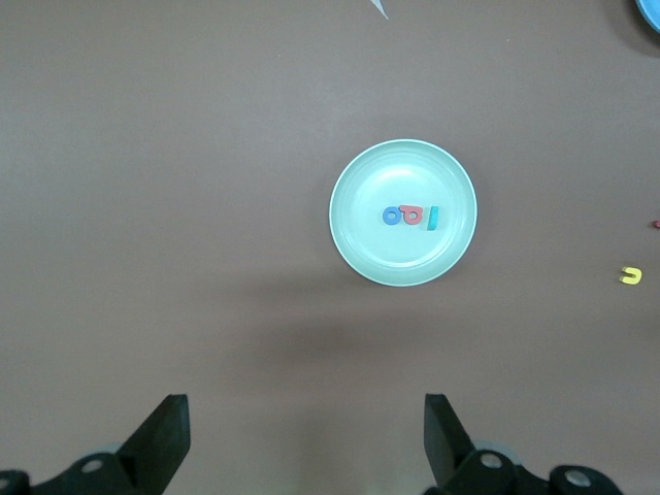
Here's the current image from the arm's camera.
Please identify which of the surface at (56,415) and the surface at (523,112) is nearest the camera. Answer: The surface at (523,112).
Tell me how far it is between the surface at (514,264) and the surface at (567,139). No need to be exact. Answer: 7 inches.
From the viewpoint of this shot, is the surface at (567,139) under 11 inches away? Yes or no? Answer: No.
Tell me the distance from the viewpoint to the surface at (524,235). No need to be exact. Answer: 22 inches.
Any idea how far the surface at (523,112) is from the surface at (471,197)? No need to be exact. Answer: 5 inches.
